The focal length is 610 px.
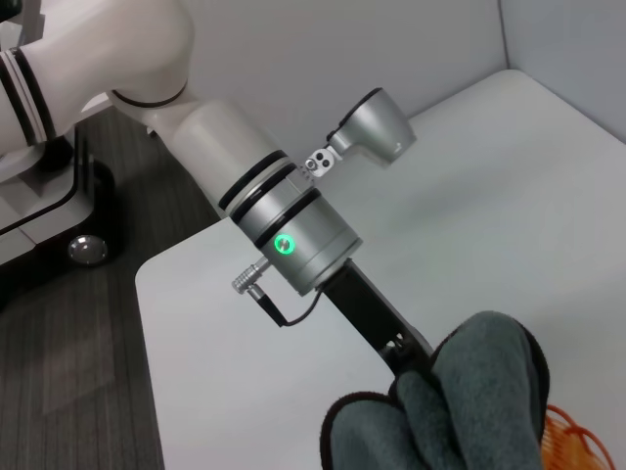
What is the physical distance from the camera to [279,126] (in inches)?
29.76

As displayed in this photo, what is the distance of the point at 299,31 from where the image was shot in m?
0.67

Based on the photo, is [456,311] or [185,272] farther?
[185,272]

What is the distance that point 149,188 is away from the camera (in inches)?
90.20

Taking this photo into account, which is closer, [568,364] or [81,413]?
[568,364]

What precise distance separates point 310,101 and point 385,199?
157 mm

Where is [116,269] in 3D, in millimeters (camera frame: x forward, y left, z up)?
(2106, 621, -140)

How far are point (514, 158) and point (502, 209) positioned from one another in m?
0.07

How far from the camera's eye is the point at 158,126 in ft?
1.26

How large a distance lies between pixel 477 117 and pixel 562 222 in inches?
7.46

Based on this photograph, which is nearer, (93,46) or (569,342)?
(93,46)

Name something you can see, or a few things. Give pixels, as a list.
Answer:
- towel (450,400)
- orange basket (577,440)

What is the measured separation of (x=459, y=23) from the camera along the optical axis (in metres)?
0.73

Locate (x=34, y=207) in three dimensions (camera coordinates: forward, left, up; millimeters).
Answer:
(2137, 915, 77)

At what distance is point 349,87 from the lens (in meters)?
0.75

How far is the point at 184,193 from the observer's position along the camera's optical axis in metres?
2.19

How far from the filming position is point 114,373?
6.111 feet

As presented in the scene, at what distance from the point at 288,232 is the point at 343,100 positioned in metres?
0.45
